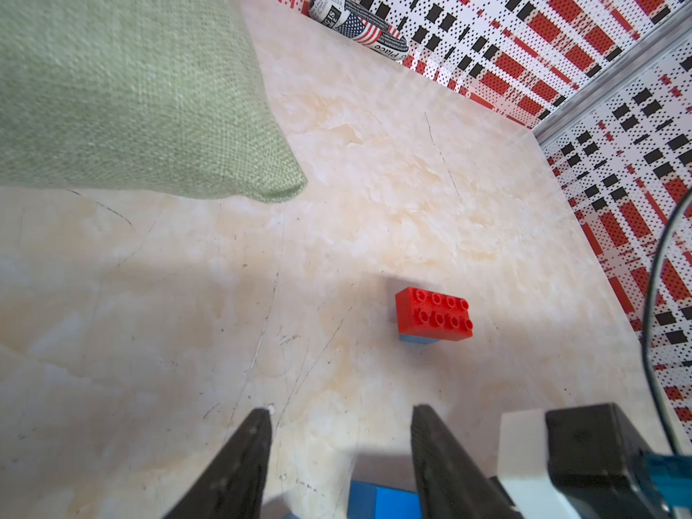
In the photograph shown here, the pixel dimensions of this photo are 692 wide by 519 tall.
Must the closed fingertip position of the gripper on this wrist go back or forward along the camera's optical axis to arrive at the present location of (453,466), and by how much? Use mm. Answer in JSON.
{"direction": "back", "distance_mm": 26}

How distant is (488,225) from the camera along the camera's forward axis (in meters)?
0.41

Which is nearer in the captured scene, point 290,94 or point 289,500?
point 289,500

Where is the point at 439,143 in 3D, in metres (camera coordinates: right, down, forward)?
(0.139, -0.162, 0.436)

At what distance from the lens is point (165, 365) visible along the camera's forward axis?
0.17 m

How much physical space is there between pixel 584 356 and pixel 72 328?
1.724ft

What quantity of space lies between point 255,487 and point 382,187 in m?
0.29

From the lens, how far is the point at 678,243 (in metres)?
0.51

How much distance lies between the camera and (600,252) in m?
0.60

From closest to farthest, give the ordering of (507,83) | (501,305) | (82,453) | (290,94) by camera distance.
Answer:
(82,453)
(290,94)
(501,305)
(507,83)

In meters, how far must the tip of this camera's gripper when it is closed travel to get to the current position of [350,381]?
0.13

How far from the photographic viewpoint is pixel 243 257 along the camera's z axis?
0.715 ft

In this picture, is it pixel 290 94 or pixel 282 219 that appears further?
pixel 290 94

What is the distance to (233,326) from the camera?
195 mm

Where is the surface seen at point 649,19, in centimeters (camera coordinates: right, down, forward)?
(52.9, -39.3, 51.4)

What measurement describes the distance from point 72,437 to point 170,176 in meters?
0.13

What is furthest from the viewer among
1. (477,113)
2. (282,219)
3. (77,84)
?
(477,113)

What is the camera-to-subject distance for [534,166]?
22.91 inches

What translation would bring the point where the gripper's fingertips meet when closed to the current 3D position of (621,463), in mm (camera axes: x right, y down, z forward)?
(95, 15, 5)

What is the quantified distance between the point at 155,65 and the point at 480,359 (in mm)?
323

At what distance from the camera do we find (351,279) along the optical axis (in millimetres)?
259

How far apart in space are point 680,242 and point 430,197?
49.0 cm

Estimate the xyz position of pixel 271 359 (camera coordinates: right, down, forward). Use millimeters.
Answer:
(-51, 64, 199)

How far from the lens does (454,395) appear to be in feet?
0.86

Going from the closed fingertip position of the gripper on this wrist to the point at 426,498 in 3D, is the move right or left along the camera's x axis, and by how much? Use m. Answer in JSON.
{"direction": "right", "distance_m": 0.024}

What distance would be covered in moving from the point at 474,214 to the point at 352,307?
0.818ft

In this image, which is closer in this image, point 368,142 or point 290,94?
point 290,94
